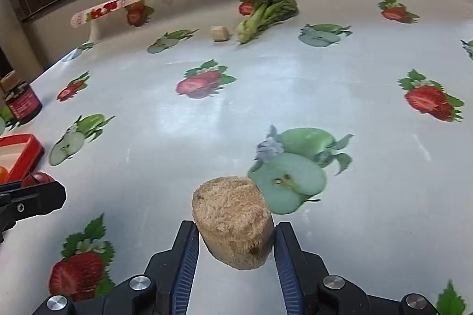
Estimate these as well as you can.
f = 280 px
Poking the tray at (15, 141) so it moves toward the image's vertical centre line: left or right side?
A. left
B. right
A
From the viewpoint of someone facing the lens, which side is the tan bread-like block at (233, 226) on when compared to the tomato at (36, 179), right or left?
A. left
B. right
A
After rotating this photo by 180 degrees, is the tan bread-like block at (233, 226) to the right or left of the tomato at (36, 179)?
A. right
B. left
B
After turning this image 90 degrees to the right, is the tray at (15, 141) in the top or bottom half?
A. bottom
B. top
B
